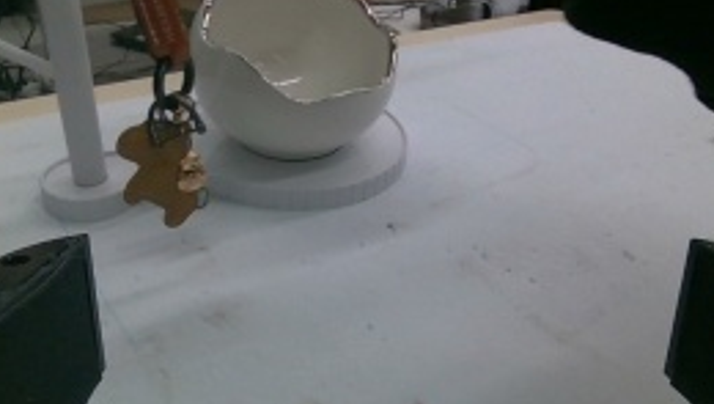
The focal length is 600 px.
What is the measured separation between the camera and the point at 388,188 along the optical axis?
41.2 centimetres

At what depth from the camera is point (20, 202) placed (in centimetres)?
35.6

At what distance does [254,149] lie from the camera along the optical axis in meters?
0.389

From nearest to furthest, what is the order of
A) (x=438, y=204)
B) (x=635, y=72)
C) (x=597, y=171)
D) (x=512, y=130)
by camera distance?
1. (x=438, y=204)
2. (x=597, y=171)
3. (x=512, y=130)
4. (x=635, y=72)

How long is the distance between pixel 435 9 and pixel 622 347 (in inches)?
101.04

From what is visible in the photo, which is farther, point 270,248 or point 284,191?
point 284,191

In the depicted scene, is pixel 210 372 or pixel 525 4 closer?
pixel 210 372

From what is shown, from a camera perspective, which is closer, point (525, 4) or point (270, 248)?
point (270, 248)

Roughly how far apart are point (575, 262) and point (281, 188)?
18.4 centimetres

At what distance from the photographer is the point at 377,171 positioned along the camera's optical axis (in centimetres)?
40.4

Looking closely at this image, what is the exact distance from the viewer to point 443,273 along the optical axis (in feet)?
1.121

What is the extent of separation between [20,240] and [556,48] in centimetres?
60.2

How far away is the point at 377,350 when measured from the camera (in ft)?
0.941

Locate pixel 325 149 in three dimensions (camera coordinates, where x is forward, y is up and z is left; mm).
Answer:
(388, 33, 21)

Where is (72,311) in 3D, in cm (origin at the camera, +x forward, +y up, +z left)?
(7.6, -1.4, 3.7)

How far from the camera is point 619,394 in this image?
280mm

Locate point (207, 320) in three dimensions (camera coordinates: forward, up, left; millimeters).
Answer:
(292, -59, 75)

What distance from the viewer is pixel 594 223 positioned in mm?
402

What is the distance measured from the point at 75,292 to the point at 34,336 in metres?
0.011

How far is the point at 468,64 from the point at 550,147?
177 mm

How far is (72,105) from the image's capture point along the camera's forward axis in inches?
12.90

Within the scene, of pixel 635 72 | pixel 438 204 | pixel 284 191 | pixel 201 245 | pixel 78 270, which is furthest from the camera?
pixel 635 72

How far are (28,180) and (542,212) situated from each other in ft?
1.114
